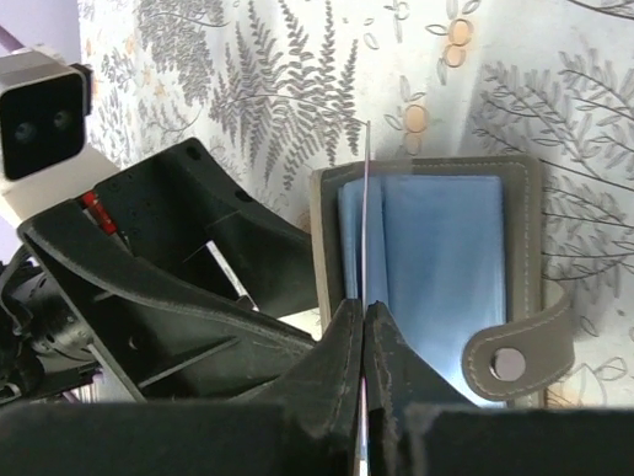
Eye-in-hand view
What distance separates the spot at (x=515, y=376) from the spot at (x=248, y=92)?
Options: 10.7 centimetres | 22.6 centimetres | 15.5 centimetres

22.6 centimetres

closest to cam between the spot at (x=514, y=322) and the spot at (x=121, y=15)?
Options: the spot at (x=514, y=322) | the spot at (x=121, y=15)

the spot at (x=514, y=322)

Distance of the spot at (x=171, y=57) from the lens?
Options: 39.8 centimetres | 18.8 centimetres | 84.3 centimetres

39.8 centimetres

Which has the lower depth value, the spot at (x=248, y=92) or the spot at (x=189, y=324)?
Options: the spot at (x=248, y=92) | the spot at (x=189, y=324)

the spot at (x=189, y=324)

What's the range from the camera to the spot at (x=203, y=373)?
Options: 44.2 centimetres | 89.5 centimetres | 21.9 centimetres | 10.8 centimetres

21.9 centimetres

